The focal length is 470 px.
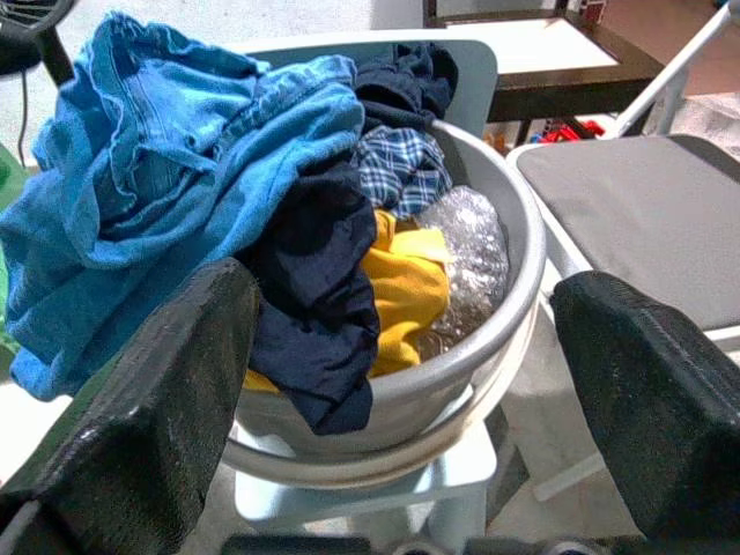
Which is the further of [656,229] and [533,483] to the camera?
[533,483]

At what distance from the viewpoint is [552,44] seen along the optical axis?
3.288ft

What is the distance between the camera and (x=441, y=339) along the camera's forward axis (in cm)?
33.0

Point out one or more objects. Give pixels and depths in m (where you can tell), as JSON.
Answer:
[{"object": "dark navy garment", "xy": [318, 288], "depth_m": 0.243}, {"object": "checked cloth", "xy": [399, 168], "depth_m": 0.341}, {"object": "clear plastic bag", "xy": [463, 231]}, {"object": "grey basin", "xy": [524, 287], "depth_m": 0.319}]

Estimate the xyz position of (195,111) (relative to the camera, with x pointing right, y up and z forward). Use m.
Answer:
(-0.095, 0.088, 0.253)

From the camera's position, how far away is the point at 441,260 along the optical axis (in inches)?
12.32

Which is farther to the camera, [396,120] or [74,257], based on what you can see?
[396,120]

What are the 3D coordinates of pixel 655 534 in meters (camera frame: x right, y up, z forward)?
(0.042, -0.039, 0.070)

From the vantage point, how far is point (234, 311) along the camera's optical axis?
3.53 inches

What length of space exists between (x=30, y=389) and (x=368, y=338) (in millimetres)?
211

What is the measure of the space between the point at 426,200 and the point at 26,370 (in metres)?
0.287

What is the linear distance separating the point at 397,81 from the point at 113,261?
29.6cm

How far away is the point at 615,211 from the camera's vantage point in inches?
25.66

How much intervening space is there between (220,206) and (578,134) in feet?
3.317

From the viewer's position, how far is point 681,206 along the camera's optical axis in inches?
26.33

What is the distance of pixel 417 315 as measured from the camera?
30.0 centimetres

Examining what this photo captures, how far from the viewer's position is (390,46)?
18.51 inches
